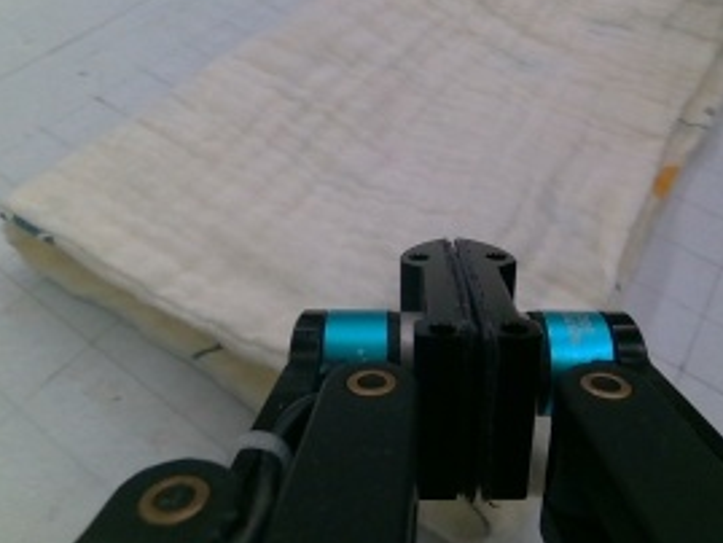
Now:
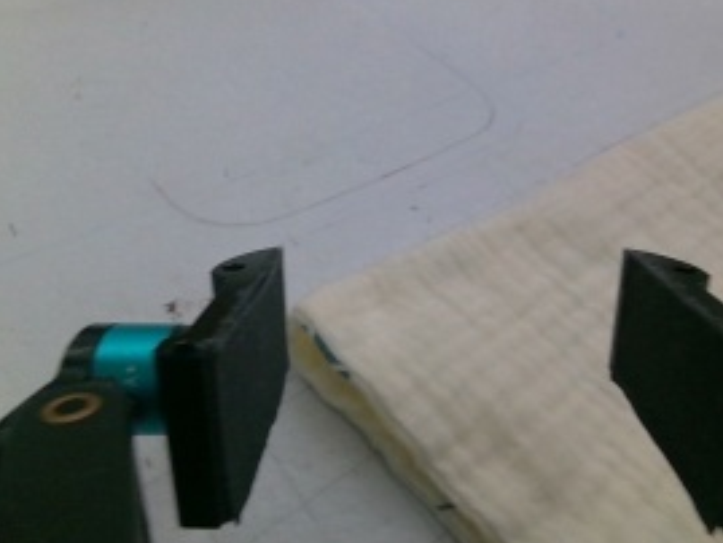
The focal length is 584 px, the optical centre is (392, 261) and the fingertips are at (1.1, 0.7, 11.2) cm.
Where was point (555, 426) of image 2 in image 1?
[290, 229]
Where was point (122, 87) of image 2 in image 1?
out of view
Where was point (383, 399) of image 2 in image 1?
[87, 248]
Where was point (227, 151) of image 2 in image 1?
out of view
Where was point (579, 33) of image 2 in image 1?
out of view
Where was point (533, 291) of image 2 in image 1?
[256, 104]
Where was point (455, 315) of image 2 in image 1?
[174, 149]
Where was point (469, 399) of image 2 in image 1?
[192, 229]
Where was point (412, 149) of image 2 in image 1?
[88, 18]
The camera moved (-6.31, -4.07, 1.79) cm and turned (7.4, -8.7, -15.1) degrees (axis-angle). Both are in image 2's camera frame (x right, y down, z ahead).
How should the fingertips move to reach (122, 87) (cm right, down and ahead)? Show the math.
In image 1: out of view, so can't triangulate
Depth by eye ≈ 22.4 cm
Right of the camera = (x - centre x) × depth / focal length = (122 - 392) × 22.4 / 584 = -10.4 cm
Down from the camera = (y - centre y) × depth / focal length = (87 - 261) × 22.4 / 584 = -6.7 cm
From the fingertips = (right, down, depth) - fingertips = (-10.4, -6.7, 22.4) - (1.1, 0.7, 11.2) = (-11.5, -7.4, 11.2) cm
If I closed now, would that point be between the fingertips? no
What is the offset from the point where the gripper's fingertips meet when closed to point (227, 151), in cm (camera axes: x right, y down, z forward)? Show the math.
In image 1: out of view, so can't triangulate
Depth by eye ≈ 20.6 cm
Right of the camera = (x - centre x) × depth / focal length = (227 - 392) × 20.6 / 584 = -5.8 cm
Down from the camera = (y - centre y) × depth / focal length = (151 - 261) × 20.6 / 584 = -3.9 cm
From the fingertips = (right, down, depth) - fingertips = (-5.8, -3.9, 20.6) - (1.1, 0.7, 11.2) = (-6.9, -4.6, 9.4) cm
If I closed now, would that point be between the fingertips? no
